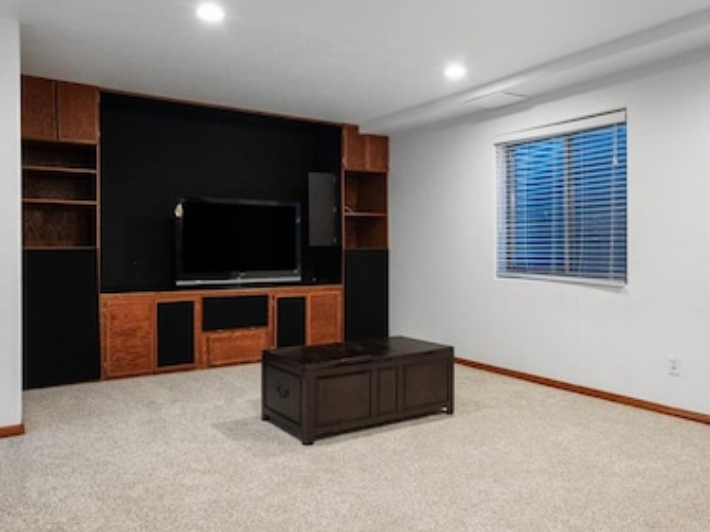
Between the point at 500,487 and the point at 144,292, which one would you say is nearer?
the point at 500,487

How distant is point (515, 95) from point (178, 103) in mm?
3126

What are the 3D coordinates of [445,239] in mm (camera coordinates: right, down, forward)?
(935, -279, 6133)

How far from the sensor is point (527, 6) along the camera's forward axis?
331 centimetres

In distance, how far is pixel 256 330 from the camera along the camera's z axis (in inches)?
237

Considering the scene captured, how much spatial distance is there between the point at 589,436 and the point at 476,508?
1318 millimetres

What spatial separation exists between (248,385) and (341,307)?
5.90ft

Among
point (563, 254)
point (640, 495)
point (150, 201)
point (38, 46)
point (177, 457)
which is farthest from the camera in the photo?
point (150, 201)

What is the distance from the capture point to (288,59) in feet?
14.2

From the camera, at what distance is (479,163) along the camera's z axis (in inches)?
223

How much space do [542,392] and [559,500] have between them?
2.09m

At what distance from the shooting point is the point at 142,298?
213 inches

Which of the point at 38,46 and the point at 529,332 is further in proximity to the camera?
the point at 529,332

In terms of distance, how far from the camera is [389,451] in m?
3.43

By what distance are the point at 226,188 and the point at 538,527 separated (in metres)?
4.76

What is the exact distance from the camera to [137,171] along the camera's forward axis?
582cm

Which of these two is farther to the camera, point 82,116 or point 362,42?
point 82,116

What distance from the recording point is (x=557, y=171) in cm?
500

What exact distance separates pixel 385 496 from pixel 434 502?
0.23 m

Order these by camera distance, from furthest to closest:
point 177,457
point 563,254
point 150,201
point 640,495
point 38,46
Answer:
1. point 150,201
2. point 563,254
3. point 38,46
4. point 177,457
5. point 640,495

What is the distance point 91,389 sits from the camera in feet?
16.4

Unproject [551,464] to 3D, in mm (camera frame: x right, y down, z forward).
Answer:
(1033, 1034, 3195)

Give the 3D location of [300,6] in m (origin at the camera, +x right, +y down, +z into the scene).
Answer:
(-0.31, -1.48, 3.35)
